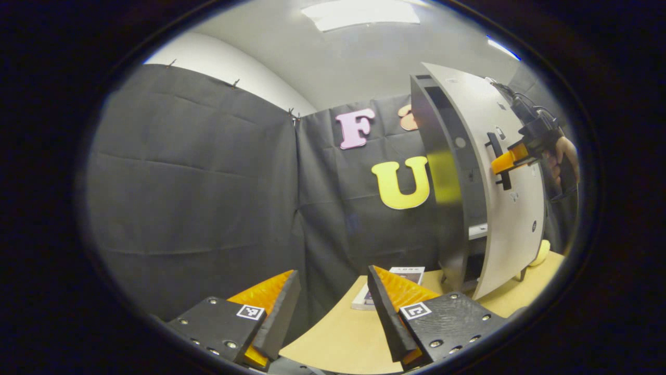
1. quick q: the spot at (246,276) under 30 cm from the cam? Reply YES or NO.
NO.
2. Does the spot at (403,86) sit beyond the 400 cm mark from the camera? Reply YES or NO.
NO.
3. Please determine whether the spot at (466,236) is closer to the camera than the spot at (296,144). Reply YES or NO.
YES.
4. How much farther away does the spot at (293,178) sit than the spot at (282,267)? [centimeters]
Around 29.2 cm.
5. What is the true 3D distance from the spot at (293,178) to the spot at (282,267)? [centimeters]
Around 67.0 cm.
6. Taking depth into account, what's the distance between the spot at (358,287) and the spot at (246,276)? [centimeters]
Around 59.9 cm.
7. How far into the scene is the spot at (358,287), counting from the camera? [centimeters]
Around 77.5 cm.
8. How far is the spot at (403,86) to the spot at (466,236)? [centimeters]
Around 286.7 cm.
